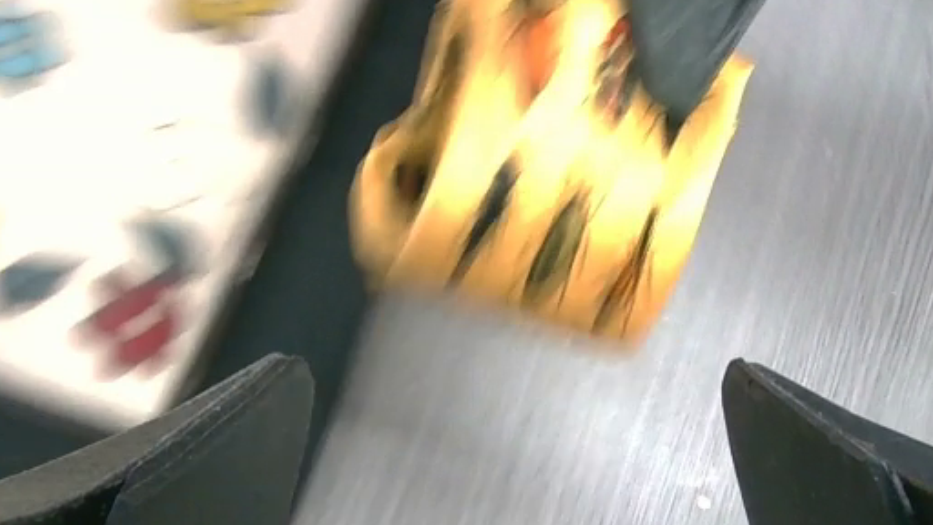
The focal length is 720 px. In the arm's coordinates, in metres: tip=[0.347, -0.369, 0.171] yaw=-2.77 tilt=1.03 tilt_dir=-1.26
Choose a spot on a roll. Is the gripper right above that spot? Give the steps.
Roll: pixel (549, 190)
Going straight down, the gripper lands at: (485, 384)
Offset right in the picture ≈ 0.006 m
Offset up in the picture ≈ 0.035 m
Picture right, in the arm's axes = (cos(yaw), sin(yaw)) = (cos(-2.77), sin(-2.77)) = (-0.932, -0.363)
Picture up, in the arm's axes = (-sin(yaw), cos(yaw)) = (0.363, -0.932)
Move = offset right × picture right + offset up × picture up = 0.006 × (-0.932, -0.363) + 0.035 × (0.363, -0.932) = (0.007, -0.035) m
New position = tip + move = (0.347, -0.369) + (0.007, -0.035) = (0.354, -0.404) m
Length of the move = √(0.007² + (-0.035)²) = 0.036 m
Lined up (within 0.02 m)? 0.036 ≥ 0.02, so no
